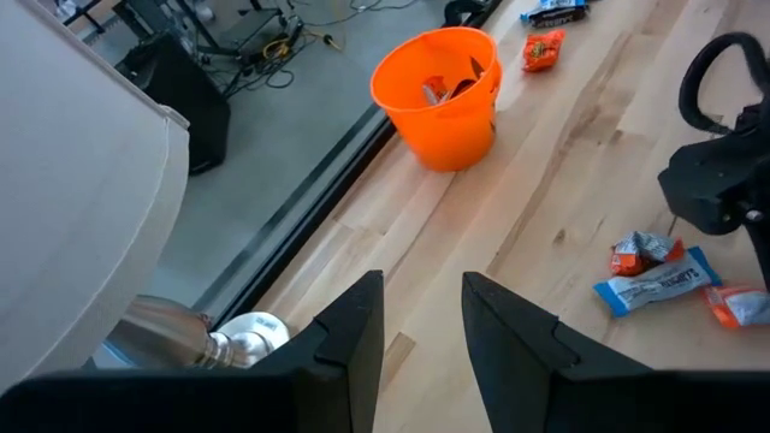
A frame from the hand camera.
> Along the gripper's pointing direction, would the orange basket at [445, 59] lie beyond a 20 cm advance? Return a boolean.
true
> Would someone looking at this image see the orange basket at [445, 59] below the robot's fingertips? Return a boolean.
false
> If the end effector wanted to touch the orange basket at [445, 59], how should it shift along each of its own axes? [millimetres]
right: 61 / up: 79 / forward: 438
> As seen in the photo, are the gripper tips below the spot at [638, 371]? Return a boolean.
false
